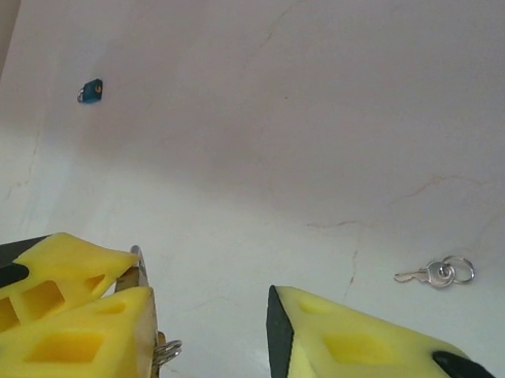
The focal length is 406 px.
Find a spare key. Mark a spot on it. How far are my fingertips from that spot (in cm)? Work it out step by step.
Where the fingertips would meet: at (213, 307), depth: about 9.4 cm
Spare key: at (441, 272), depth: about 21.2 cm
Ahead = object depth - fingertip depth = 21.2 - 9.4 = 11.8 cm
Right of the fingertips: about 12.3 cm
Down from the fingertips: about 2.4 cm
Straight-line distance = sqrt(ahead^2 + right^2 + down^2) = sqrt(11.8^2 + 12.3^2 + 2.4^2) = 17.2 cm
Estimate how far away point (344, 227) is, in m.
0.252
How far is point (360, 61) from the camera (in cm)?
26.4
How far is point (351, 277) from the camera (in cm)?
24.4
